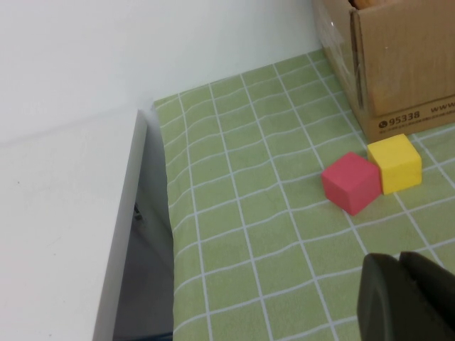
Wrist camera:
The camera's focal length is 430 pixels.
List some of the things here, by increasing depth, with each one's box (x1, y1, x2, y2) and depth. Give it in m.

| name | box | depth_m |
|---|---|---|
| cardboard box | [313, 0, 455, 141] | 0.409 |
| red cube | [321, 152, 382, 215] | 0.410 |
| yellow cube | [368, 134, 422, 194] | 0.411 |

